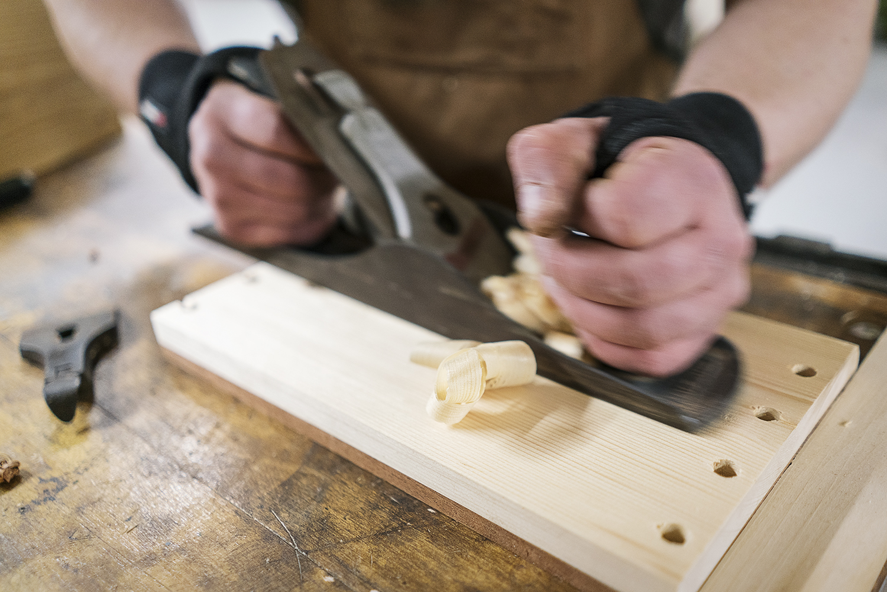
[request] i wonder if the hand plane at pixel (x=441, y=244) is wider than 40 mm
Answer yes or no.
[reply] yes
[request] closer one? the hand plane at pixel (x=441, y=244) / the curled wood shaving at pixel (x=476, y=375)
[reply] the curled wood shaving
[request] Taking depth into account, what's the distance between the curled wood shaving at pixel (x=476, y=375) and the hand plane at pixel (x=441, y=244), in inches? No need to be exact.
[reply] approx. 4 in
